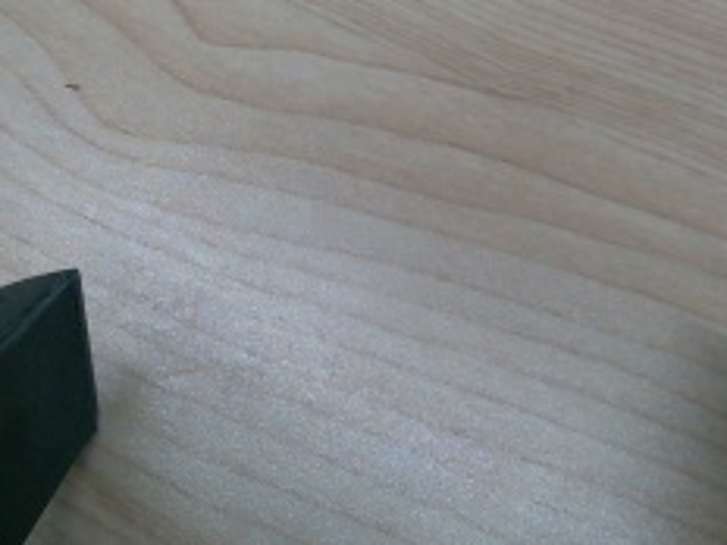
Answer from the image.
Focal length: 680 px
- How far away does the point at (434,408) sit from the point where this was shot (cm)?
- 9.8 cm.
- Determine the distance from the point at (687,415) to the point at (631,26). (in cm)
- 7.3 cm.
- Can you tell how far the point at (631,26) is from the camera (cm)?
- 12.7 cm.
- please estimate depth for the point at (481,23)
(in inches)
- 5.0 in.
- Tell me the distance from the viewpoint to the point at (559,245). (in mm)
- 108 mm.
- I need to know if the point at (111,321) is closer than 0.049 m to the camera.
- No.
